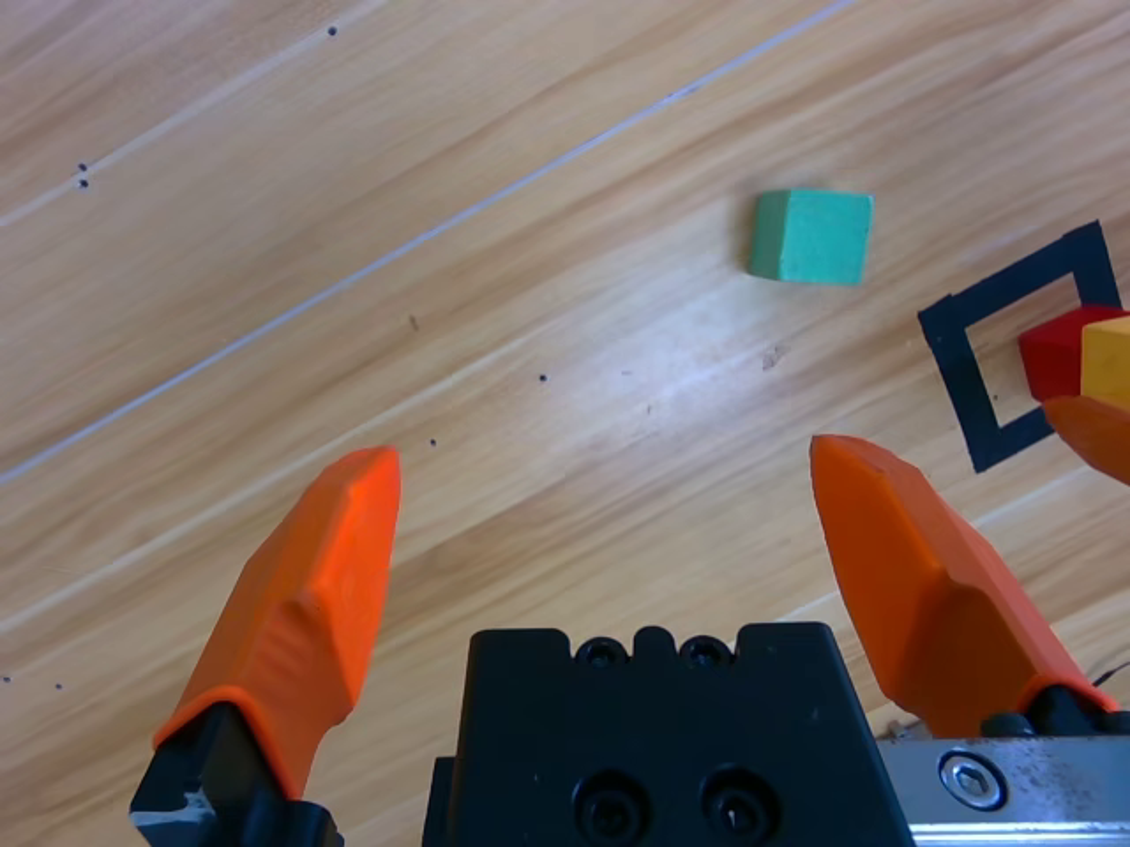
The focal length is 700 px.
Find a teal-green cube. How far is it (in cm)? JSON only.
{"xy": [814, 233], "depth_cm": 30.7}
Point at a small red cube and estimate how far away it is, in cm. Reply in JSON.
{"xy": [1049, 344], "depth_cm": 34.7}
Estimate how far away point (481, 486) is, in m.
0.373
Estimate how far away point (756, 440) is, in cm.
37.6
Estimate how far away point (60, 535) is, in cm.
36.5
